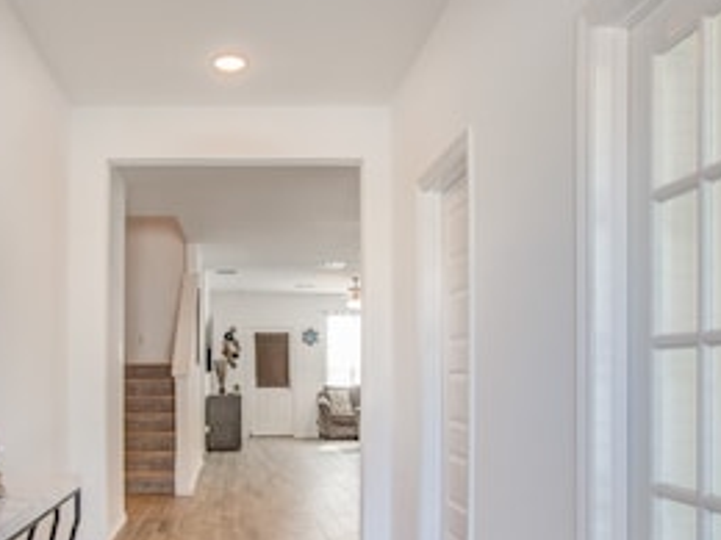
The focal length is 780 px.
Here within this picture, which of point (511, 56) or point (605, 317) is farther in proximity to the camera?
point (511, 56)

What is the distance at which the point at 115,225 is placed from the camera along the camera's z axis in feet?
15.3

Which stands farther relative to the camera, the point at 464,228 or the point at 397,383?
the point at 397,383

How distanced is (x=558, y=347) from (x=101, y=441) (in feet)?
8.84

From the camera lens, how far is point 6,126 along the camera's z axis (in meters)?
2.91

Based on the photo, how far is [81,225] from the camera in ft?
13.2

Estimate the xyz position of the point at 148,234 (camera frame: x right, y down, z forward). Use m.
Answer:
(-2.13, -0.35, 7.57)

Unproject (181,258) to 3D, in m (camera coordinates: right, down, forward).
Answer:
(-1.90, -0.11, 8.02)

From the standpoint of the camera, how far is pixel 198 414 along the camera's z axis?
8.80 metres

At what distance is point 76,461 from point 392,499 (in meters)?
1.68

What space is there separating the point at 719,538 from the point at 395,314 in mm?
2548

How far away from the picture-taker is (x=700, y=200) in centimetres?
169

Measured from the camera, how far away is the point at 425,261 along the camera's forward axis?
360 cm

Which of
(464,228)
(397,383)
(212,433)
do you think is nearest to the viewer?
(464,228)

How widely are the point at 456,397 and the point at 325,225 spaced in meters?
4.48

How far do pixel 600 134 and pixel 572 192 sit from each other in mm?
144

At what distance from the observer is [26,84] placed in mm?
3218

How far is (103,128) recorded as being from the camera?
13.5 feet

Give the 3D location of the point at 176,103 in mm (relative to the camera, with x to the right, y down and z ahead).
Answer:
(-999, -867, 4162)

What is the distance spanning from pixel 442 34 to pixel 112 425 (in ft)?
8.84

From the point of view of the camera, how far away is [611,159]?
1.97 meters

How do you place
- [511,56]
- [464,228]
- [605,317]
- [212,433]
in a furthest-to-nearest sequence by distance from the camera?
[212,433], [464,228], [511,56], [605,317]

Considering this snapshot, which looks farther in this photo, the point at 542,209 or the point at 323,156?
the point at 323,156
